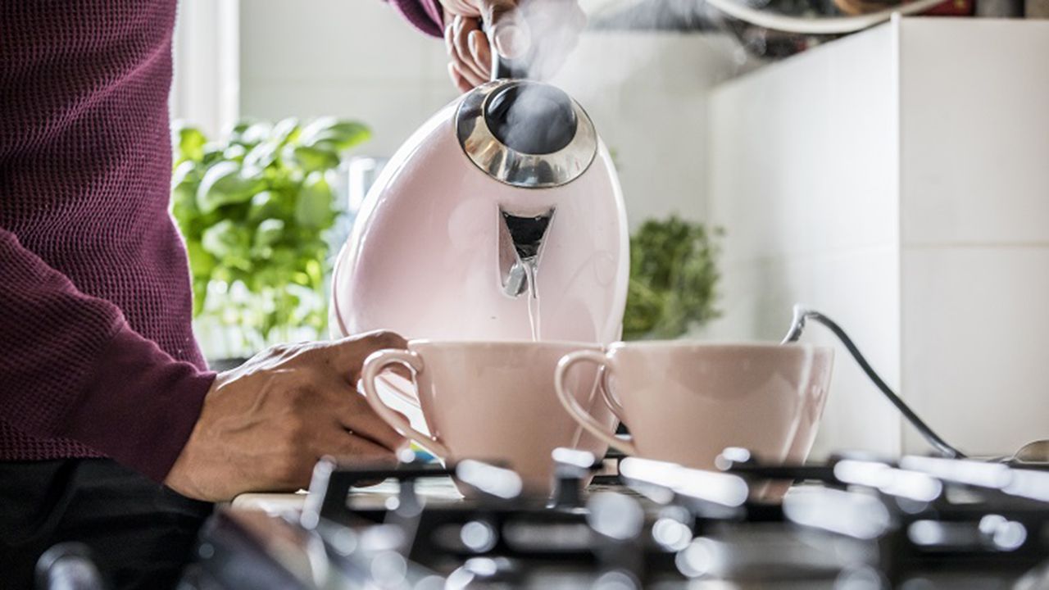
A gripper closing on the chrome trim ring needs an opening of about 0.081 m.
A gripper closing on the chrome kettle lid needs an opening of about 0.084 m.
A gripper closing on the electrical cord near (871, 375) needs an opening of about 0.006 m.
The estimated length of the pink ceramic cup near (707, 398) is 0.127 m.
